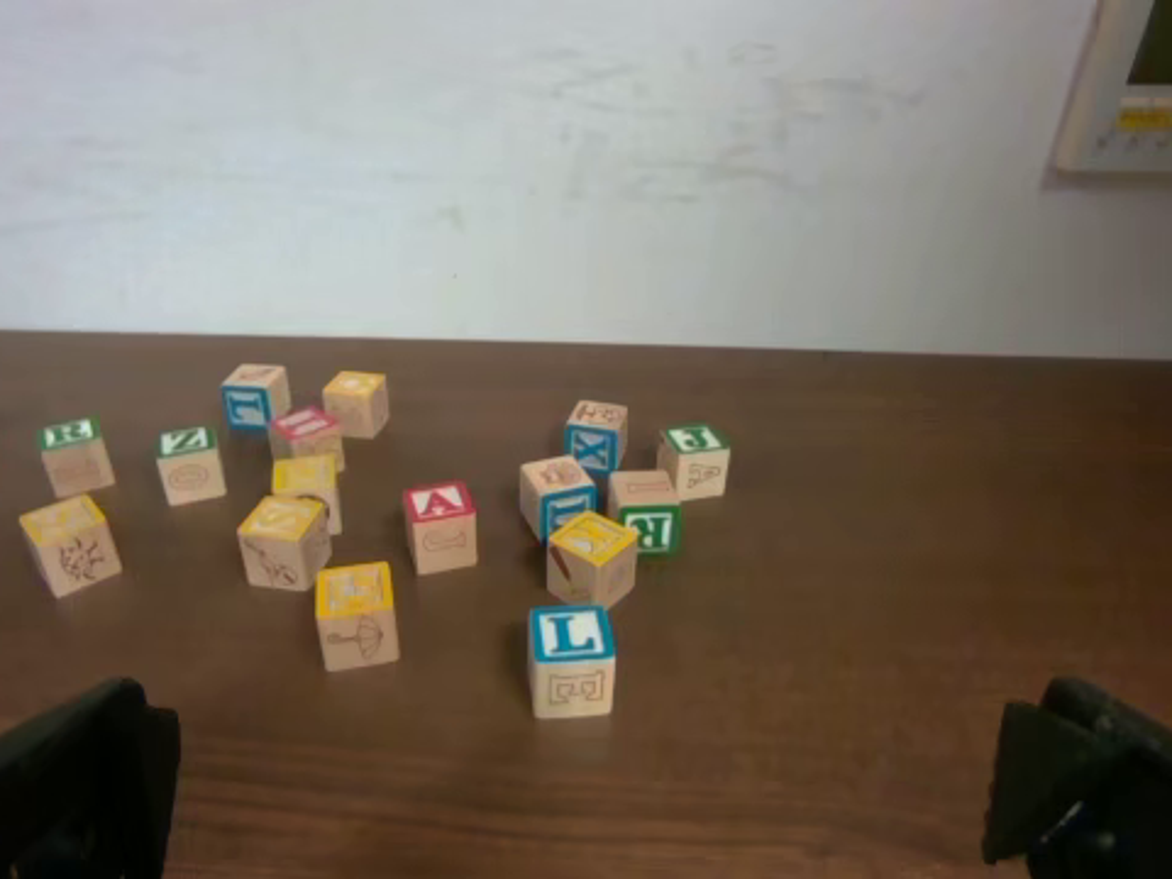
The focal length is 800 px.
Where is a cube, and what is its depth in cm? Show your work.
Pixel: (567, 631)
Endpoints: (571, 606), (571, 716)
Size in the image = 716 - 606 = 110 px
Actual size ≈ 4.1 cm
Distance = focal length · actual size / size in the image = 800 · 4.1 / 110 = 29.8 cm
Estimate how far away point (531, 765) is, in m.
0.288
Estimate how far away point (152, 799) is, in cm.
8.9
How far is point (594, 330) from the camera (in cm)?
62.8
